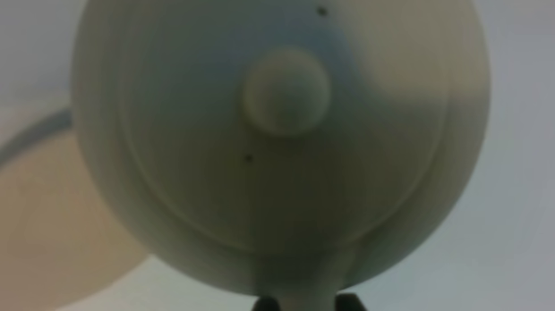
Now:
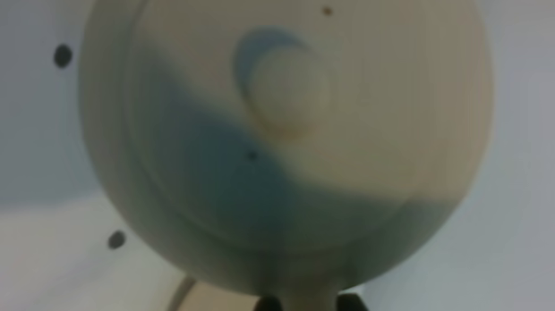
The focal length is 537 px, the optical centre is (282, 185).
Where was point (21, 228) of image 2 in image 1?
out of view
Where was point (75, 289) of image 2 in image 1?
out of view
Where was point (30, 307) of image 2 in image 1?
out of view
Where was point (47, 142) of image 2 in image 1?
out of view
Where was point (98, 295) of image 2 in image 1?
out of view
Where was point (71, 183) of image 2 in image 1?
out of view
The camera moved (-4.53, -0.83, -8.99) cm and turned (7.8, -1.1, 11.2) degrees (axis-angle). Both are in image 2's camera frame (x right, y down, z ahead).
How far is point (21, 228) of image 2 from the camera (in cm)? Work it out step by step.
Match in image 1: out of view, so can't triangulate
Estimated depth ~ 17.0 cm
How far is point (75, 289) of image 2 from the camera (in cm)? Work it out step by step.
Match in image 1: out of view, so can't triangulate
Estimated depth ~ 20.2 cm
